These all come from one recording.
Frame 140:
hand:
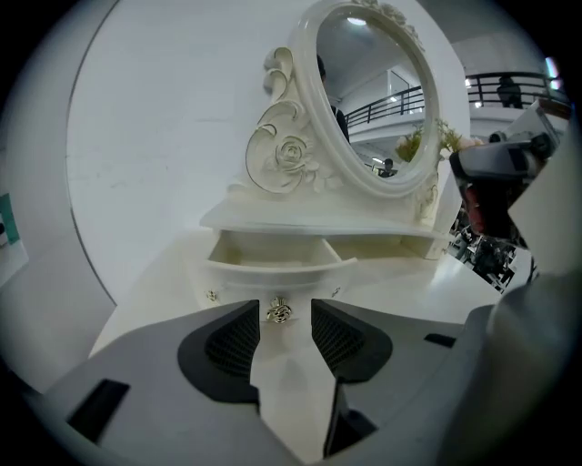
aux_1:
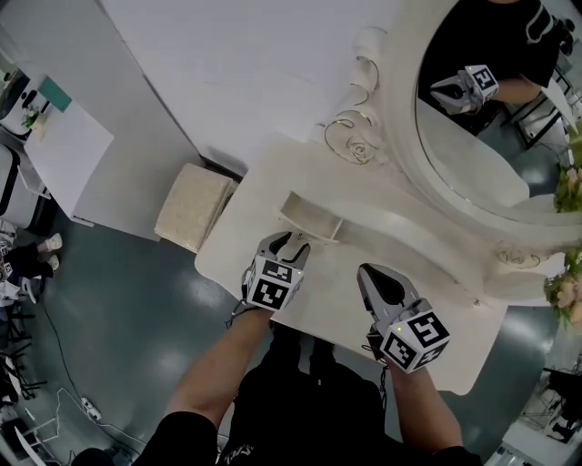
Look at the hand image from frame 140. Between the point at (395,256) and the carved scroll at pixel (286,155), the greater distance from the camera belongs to the point at (395,256).
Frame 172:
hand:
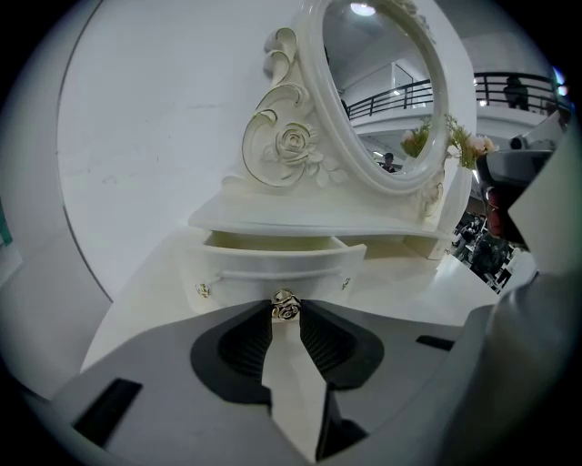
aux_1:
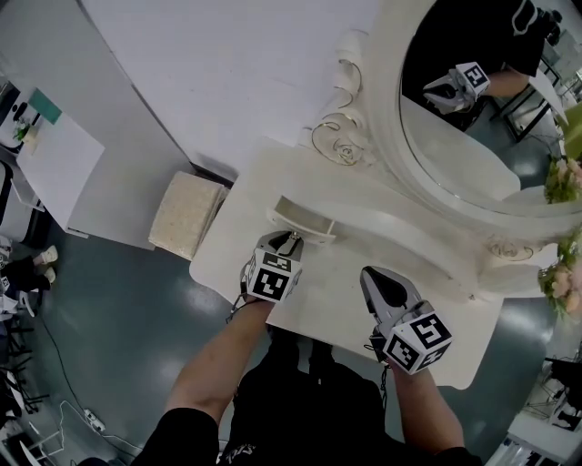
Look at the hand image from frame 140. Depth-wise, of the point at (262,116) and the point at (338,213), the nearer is the point at (262,116).
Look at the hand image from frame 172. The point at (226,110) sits 7.1 inches from the camera.
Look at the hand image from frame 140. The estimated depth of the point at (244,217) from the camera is 7.0 inches.
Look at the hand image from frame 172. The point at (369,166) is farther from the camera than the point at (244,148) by 1.7 inches.
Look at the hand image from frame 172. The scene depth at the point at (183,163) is 8.3 inches.
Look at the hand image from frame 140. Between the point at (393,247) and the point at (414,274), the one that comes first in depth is the point at (414,274).
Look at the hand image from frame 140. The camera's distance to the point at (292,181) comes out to 10.5 inches.
